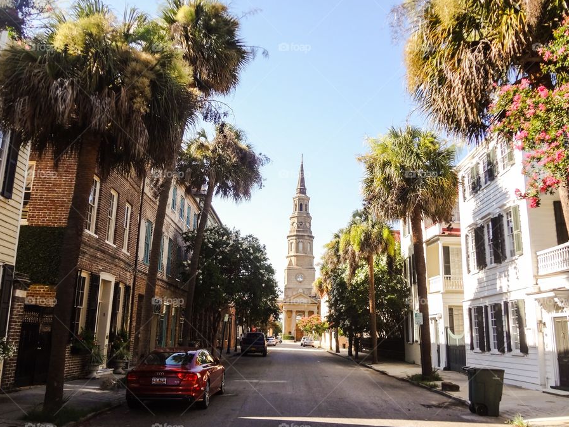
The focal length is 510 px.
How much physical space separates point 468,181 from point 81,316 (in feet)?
56.2

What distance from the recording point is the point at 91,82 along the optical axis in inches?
400

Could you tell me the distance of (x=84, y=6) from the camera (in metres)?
10.9

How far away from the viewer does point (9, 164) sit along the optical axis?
12.5 metres

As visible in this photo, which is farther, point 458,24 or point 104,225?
point 104,225

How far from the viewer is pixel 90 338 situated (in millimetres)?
16678

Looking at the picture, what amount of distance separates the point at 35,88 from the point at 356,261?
24771 mm

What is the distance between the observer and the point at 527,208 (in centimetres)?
1707

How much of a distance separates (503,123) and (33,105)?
28.9 ft

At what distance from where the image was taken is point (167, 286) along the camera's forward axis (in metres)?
29.0

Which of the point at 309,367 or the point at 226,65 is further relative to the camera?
the point at 309,367

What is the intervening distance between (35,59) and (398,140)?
14.1 m

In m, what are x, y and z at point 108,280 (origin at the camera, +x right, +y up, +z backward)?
(-6.51, -2.48, -18.68)

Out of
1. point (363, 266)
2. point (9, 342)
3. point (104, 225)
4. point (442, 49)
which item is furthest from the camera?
point (363, 266)

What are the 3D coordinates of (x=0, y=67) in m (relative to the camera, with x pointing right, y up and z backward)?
(-5.49, 2.82, -9.79)

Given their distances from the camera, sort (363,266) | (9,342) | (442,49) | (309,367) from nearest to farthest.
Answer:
(442,49)
(9,342)
(309,367)
(363,266)

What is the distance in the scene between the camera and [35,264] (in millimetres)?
15140

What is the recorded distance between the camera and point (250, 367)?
27.5 m

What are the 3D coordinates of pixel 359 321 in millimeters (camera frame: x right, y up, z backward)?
(4900, -7102, -33213)

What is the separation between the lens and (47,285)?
49.4ft

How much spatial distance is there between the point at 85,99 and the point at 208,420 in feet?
22.6

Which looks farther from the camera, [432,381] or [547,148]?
[432,381]

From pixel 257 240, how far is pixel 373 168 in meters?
13.7
